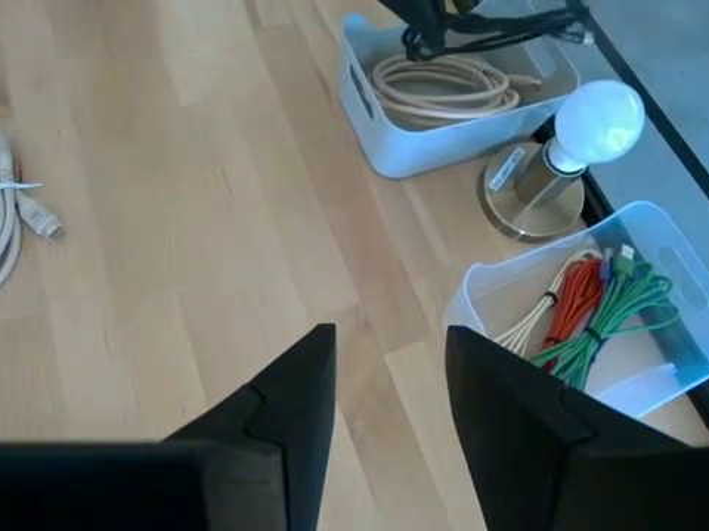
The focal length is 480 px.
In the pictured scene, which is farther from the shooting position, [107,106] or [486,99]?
[107,106]

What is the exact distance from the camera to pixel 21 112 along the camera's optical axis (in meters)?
0.427

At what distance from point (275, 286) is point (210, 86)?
0.717 ft

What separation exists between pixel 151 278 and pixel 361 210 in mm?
189

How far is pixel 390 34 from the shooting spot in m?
0.455

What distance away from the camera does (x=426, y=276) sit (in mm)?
426

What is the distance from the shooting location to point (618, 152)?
0.339 m

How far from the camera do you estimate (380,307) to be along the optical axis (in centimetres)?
40.9

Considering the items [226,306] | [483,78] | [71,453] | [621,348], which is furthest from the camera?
[483,78]

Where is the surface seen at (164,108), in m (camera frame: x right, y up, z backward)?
(-0.180, 0.149, -0.451)

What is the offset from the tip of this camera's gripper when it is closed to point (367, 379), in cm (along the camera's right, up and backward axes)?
(0.0, -7.3, -27.5)

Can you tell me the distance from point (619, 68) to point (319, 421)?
7.262 feet

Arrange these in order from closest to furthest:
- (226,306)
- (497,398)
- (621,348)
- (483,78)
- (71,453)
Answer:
(71,453) → (497,398) → (226,306) → (621,348) → (483,78)

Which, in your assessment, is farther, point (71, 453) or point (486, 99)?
point (486, 99)

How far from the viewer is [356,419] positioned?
37.1cm

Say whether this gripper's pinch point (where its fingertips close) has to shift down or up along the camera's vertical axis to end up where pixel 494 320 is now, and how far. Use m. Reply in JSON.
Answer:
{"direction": "down", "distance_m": 0.029}

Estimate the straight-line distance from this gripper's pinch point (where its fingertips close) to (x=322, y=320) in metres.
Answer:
0.291

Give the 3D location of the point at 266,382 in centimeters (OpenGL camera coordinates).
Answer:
(-1.4, -1.8, -7.5)

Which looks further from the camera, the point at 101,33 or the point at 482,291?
the point at 101,33

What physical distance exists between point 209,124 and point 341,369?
0.853ft

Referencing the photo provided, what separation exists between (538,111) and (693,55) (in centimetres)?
209.2

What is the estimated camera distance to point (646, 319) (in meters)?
0.427

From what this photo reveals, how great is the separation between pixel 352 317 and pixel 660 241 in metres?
0.262

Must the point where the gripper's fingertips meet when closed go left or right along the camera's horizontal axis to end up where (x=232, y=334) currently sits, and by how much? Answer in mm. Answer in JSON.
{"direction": "left", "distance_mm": 107}

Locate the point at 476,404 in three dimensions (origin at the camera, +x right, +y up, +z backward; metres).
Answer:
(0.022, -0.025, -0.088)

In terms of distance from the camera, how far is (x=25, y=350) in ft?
1.163

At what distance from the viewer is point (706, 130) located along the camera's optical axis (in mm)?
1802
